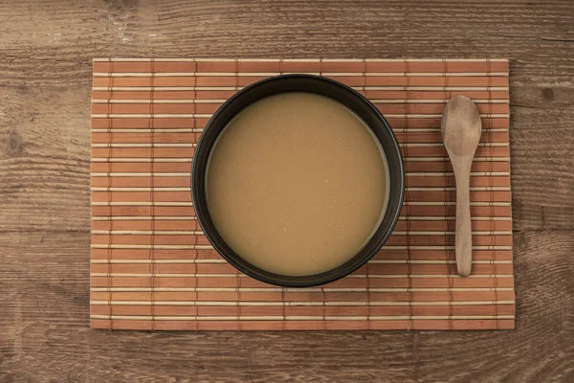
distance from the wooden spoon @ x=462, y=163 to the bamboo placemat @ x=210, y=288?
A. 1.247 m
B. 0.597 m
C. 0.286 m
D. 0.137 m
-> C. 0.286 m
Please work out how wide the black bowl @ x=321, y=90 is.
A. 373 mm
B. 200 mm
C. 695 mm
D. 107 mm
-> B. 200 mm
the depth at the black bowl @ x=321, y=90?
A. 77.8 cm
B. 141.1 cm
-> A. 77.8 cm
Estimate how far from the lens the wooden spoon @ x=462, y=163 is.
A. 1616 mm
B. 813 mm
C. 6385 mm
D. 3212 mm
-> B. 813 mm
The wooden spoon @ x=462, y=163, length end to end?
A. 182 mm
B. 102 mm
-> A. 182 mm
